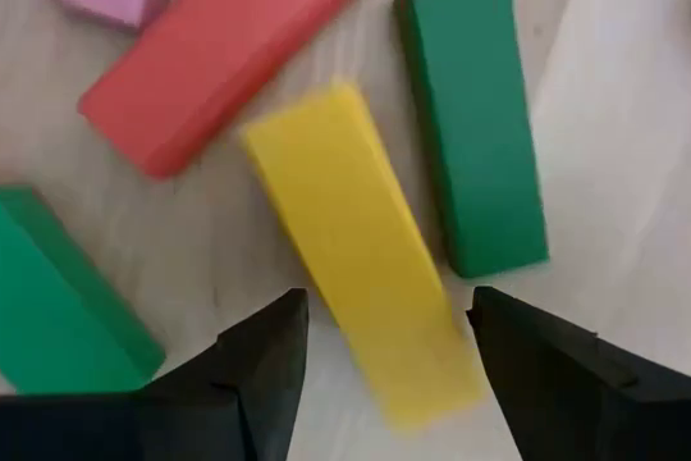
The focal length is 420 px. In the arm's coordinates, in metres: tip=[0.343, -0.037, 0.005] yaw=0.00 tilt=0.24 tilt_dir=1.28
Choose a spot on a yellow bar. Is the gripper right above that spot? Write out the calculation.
Yellow bar: at (355, 242)
Spot straight below the gripper: (389, 302)
Error right in the picture ≈ -0.010 m
Error up in the picture ≈ 0.018 m
Picture right, in the arm's axes = (cos(yaw), sin(yaw)) = (cos(0.00), sin(0.00)) = (1.000, 0.000)
Picture up, in the arm's axes = (-sin(yaw), cos(yaw)) = (0.000, 1.000)
Move = error right × picture right + error up × picture up = -0.010 × (1.000, 0.000) + 0.018 × (0.000, 1.000) = (-0.010, 0.018) m
Target = tip + move = (0.343, -0.037) + (-0.010, 0.018) = (0.333, -0.019) m
Distance to move = √((-0.010)² + 0.018²) = 0.021 m
Lined up (within 0.02 m)? 0.021 ≥ 0.02, so no
